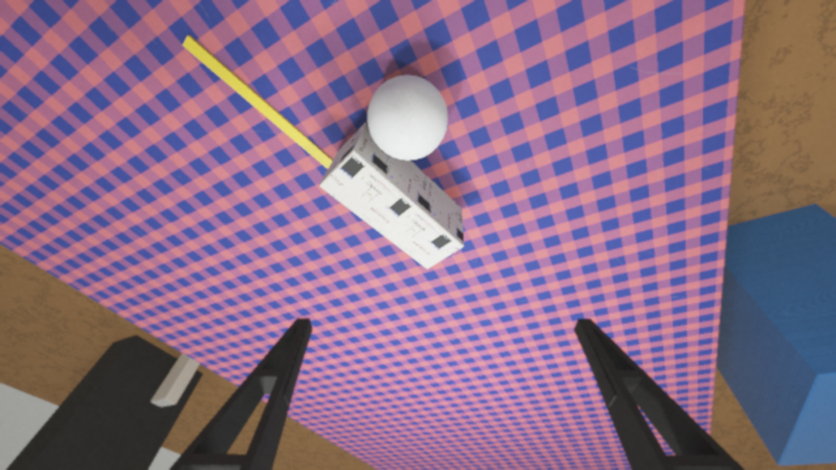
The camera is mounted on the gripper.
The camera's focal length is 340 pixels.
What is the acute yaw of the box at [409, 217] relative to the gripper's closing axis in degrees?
around 45°

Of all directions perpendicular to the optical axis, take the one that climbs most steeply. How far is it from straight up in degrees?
around 49°

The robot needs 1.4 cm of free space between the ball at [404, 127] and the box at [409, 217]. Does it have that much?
no

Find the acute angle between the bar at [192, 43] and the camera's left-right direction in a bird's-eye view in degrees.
around 47°

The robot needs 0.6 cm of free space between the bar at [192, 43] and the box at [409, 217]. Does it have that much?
yes

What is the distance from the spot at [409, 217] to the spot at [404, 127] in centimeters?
around 8.8 cm

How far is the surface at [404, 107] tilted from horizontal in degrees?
around 36°

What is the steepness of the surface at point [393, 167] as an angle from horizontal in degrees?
around 90°

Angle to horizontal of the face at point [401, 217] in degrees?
around 0°

